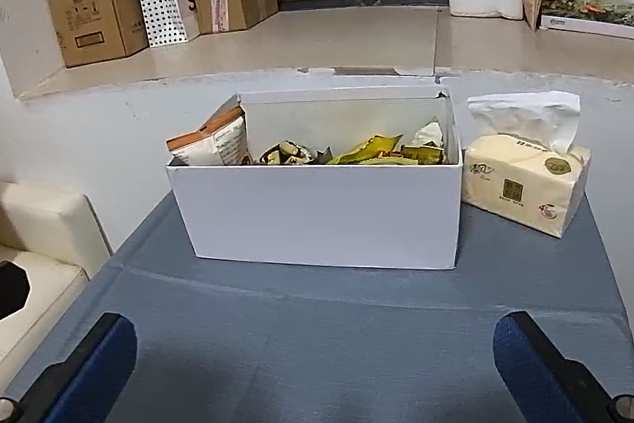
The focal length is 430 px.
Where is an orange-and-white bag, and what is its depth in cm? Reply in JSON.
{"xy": [214, 139], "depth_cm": 40.7}
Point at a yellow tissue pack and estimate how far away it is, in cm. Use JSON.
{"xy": [525, 178], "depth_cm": 41.8}
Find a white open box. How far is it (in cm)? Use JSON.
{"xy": [326, 209], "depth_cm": 39.9}
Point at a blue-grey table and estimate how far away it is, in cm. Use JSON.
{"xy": [353, 374], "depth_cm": 32.7}
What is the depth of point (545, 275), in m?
0.38
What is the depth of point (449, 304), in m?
0.38
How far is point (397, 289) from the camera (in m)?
0.40
